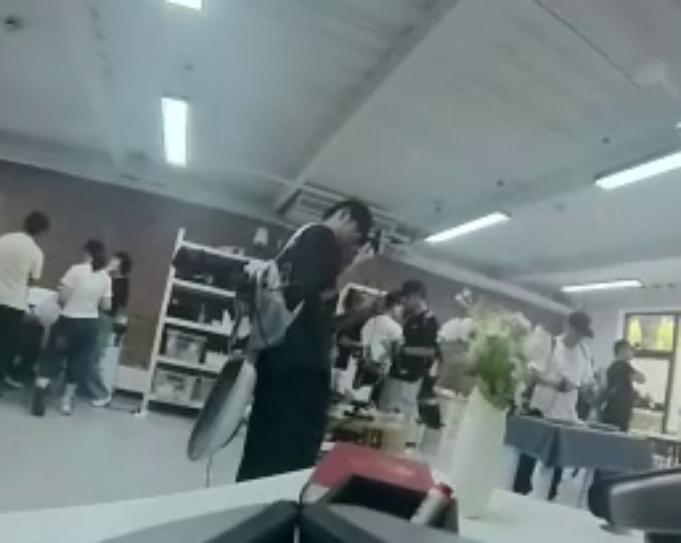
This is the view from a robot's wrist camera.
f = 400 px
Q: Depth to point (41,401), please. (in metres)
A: 2.63
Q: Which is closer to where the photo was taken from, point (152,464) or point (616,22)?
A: point (616,22)
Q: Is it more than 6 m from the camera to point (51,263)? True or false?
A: false
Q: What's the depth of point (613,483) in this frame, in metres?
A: 0.18
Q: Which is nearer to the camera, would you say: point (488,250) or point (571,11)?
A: point (571,11)
